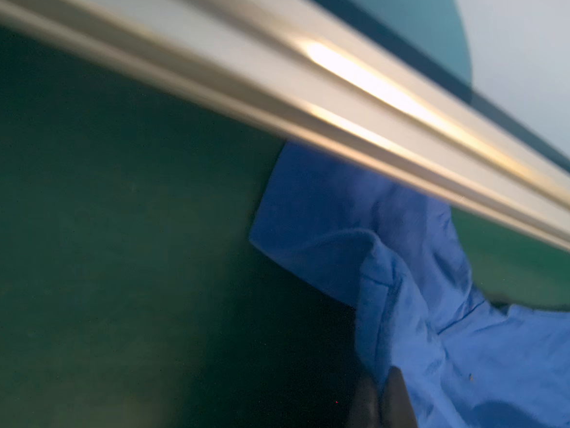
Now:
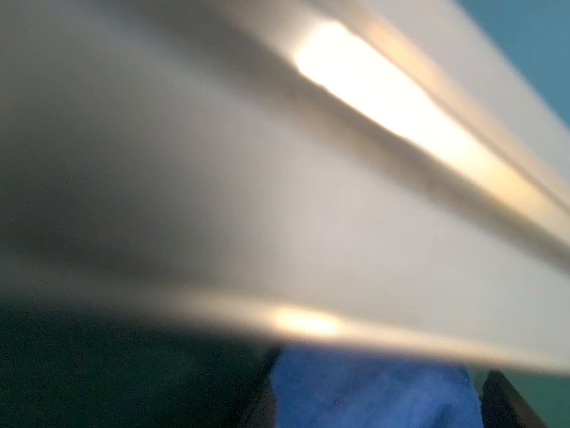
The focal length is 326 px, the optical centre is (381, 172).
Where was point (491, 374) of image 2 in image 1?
on the gripper
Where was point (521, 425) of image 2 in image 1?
on the gripper
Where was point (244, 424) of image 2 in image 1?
on the gripper
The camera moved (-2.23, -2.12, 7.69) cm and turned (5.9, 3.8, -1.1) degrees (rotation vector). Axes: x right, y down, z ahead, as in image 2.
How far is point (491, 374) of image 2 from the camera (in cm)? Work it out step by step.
Same point in image 1: it moves with the camera, so can't triangulate
Depth by eye ≈ 8.6 cm
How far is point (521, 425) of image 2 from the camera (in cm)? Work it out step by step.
Same point in image 1: it moves with the camera, so can't triangulate
Depth by eye ≈ 6.9 cm
